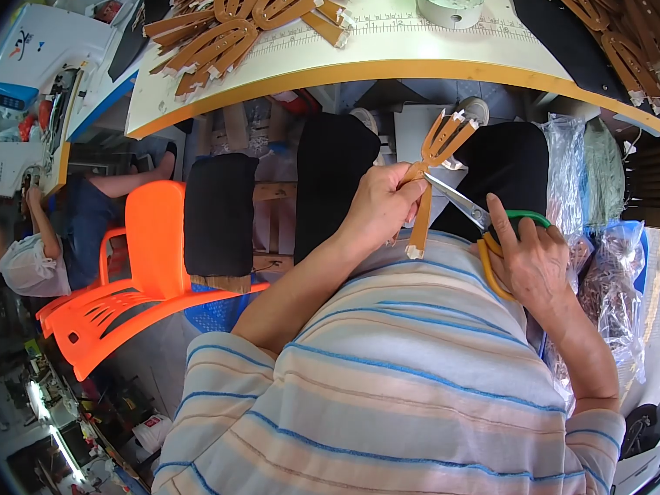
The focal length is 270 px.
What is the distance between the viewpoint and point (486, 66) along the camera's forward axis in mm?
161

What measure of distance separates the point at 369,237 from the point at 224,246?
0.471m

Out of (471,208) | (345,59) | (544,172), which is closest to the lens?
(345,59)

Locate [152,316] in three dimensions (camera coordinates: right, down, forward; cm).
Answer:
(-47.8, 18.3, 58.3)

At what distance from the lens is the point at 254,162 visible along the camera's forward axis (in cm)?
61.5

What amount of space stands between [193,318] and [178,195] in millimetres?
754

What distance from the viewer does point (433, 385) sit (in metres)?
0.163

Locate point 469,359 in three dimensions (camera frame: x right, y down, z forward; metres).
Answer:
(0.103, 0.085, 0.170)

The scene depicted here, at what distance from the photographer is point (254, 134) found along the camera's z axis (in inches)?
41.49

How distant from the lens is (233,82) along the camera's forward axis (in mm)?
236

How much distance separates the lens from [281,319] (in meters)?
0.275

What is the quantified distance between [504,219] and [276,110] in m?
0.961

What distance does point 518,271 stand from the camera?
0.217m

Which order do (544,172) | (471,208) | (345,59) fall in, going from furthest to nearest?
(544,172) → (471,208) → (345,59)

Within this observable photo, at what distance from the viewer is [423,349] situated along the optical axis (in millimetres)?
177

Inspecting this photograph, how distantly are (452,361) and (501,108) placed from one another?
979 millimetres

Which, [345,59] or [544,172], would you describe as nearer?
[345,59]

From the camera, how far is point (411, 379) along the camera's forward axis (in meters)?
0.166

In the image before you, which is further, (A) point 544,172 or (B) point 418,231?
(A) point 544,172

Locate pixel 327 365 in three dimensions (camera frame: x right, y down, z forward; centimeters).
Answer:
(-0.3, 8.2, 17.4)

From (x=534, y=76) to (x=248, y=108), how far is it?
116.6 centimetres

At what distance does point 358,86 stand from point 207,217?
74.8 cm
